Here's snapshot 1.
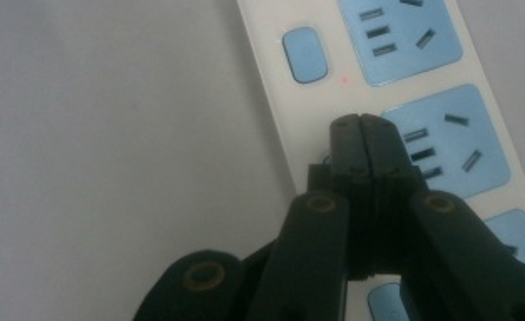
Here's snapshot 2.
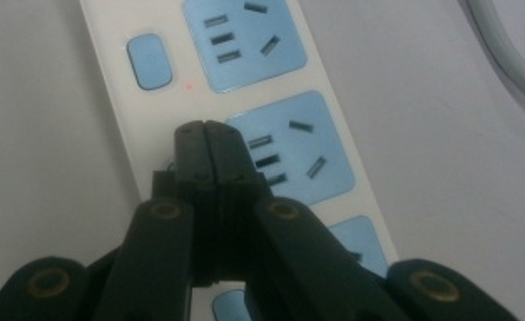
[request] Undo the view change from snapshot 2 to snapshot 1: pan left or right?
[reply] Right.
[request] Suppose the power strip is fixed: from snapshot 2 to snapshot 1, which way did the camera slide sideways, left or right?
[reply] Left.
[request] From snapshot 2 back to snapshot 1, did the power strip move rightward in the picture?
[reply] Yes.
